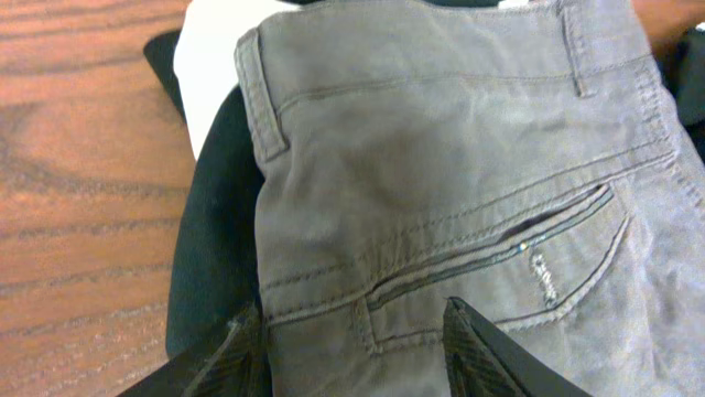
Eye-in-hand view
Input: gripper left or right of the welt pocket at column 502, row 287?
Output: left
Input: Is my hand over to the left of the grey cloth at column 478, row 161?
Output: yes
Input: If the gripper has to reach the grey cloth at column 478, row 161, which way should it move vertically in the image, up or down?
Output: up
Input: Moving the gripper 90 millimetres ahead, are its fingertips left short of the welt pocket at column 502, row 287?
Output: no
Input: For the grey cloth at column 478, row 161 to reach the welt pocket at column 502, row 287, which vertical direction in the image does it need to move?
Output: down
